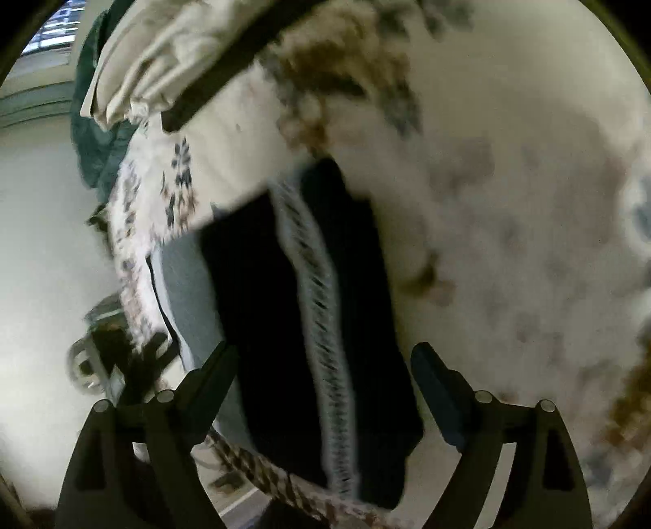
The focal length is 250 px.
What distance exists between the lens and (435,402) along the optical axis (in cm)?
7.4

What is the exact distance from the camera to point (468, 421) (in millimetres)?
57

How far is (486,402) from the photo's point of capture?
2.40 inches

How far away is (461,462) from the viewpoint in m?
0.043

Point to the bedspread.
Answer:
(508, 203)

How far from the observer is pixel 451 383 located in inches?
2.83
